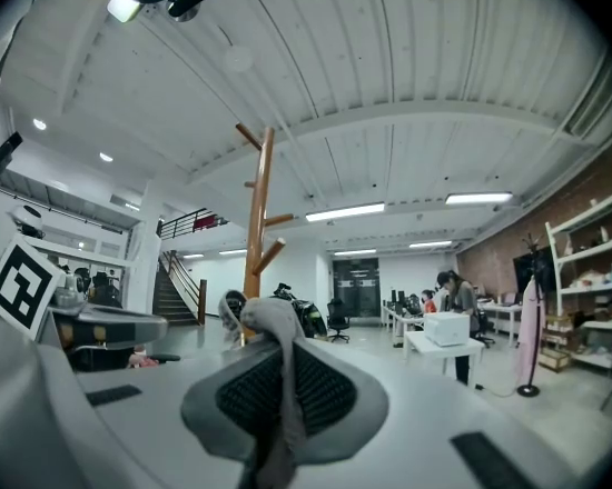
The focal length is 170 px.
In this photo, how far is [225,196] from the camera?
2682mm

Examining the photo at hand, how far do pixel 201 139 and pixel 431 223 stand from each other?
475.5 cm

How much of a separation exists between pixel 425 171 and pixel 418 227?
2.194 metres

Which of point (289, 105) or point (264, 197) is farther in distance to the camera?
point (289, 105)

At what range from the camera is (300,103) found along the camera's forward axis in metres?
1.300

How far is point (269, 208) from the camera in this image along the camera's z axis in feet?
10.471

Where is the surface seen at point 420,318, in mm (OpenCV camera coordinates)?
(2095, 1309, 2606)

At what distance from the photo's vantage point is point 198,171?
1.939 metres

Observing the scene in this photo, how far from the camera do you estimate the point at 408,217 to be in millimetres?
3384

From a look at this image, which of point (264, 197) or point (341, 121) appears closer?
point (264, 197)

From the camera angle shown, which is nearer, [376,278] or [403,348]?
[403,348]

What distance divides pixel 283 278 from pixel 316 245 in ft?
4.233

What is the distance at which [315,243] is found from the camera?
4.408 m

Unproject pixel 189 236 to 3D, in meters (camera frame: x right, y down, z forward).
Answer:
(-3.425, -0.281, 4.314)

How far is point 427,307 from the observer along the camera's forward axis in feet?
8.981

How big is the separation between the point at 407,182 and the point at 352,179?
906mm

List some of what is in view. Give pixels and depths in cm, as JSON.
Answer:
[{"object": "coat stand", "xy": [258, 225], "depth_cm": 32.9}]

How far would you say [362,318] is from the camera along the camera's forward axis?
480.4cm
